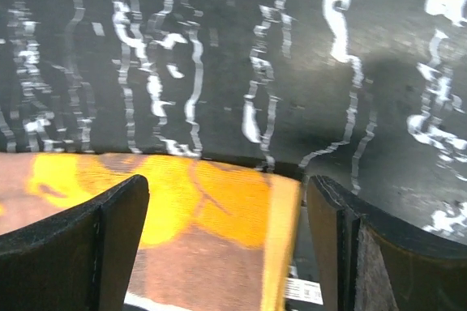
(1) For alignment with the towel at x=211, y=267, what lateral step should the arm take, in centimeters? Return JSON. Use signs: + is right.
Solution: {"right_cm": -1.6}
(2) Depth reading at the towel, in centimeters? Return JSON.
Solution: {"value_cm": 24.6}
